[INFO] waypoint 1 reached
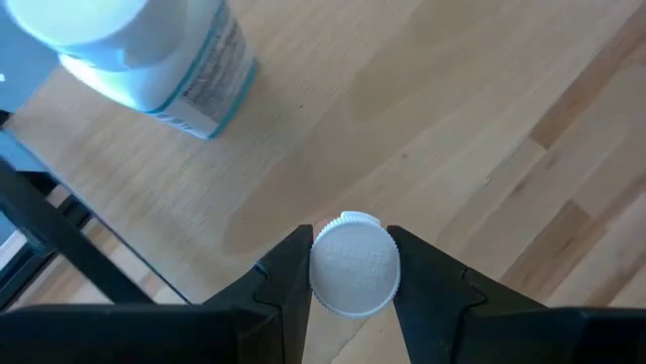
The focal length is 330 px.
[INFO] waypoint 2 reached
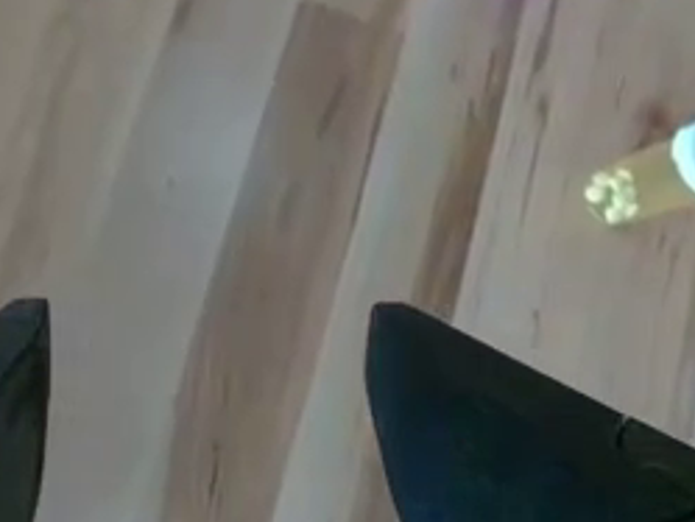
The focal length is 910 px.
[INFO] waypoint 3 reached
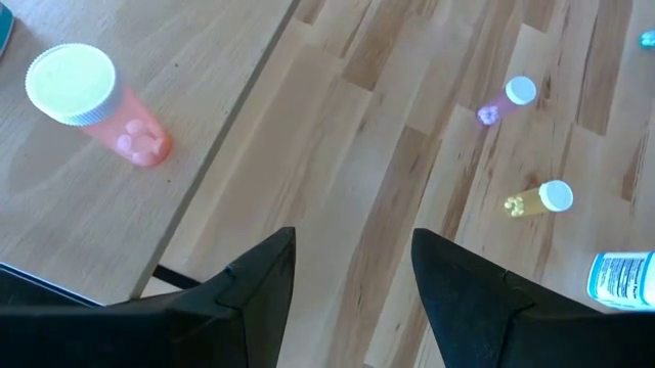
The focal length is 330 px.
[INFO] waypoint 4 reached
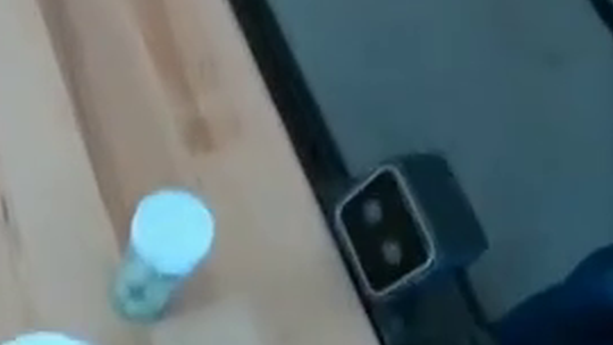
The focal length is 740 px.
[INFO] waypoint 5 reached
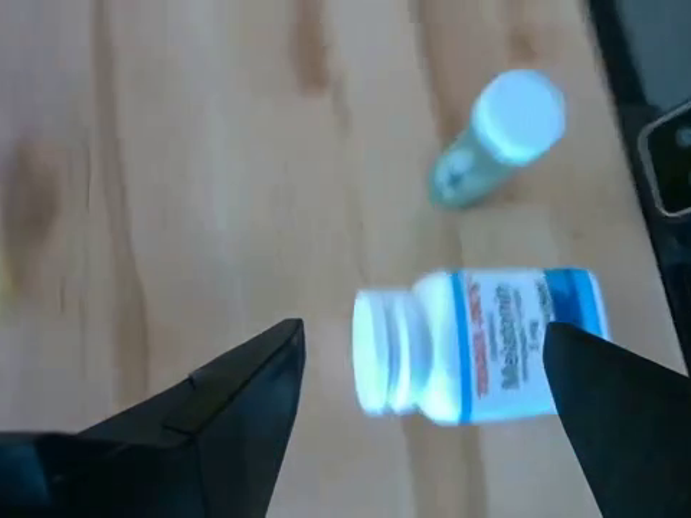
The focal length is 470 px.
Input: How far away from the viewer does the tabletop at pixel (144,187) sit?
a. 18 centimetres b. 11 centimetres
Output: a. 18 centimetres
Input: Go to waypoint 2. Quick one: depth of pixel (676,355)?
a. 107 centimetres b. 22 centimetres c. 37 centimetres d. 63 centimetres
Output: c. 37 centimetres
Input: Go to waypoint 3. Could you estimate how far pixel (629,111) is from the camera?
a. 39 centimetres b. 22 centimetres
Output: a. 39 centimetres
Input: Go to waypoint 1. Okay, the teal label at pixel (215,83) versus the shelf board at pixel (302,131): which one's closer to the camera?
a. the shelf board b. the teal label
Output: b. the teal label
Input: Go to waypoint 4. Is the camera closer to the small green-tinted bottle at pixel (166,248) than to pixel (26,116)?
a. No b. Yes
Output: b. Yes
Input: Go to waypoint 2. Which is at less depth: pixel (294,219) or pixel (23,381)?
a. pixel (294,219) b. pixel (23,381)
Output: b. pixel (23,381)
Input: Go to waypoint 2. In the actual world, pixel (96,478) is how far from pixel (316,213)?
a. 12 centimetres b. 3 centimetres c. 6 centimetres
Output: a. 12 centimetres
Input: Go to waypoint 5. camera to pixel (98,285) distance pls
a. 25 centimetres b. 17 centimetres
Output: b. 17 centimetres
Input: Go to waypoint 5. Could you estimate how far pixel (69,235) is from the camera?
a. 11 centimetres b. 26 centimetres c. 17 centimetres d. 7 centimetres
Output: c. 17 centimetres
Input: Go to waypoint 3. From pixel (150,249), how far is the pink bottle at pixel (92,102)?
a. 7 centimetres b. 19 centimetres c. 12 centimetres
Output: a. 7 centimetres
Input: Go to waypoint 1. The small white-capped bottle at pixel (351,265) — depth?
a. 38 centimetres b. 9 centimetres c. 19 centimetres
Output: b. 9 centimetres
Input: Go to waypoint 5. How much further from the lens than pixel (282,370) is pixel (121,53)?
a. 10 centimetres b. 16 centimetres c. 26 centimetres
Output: a. 10 centimetres
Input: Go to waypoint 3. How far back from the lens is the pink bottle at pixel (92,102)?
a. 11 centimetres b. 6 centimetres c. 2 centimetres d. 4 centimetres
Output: a. 11 centimetres
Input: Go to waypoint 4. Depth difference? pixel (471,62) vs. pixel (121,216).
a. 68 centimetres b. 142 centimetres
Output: b. 142 centimetres
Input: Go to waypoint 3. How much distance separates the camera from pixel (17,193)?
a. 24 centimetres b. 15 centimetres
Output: b. 15 centimetres
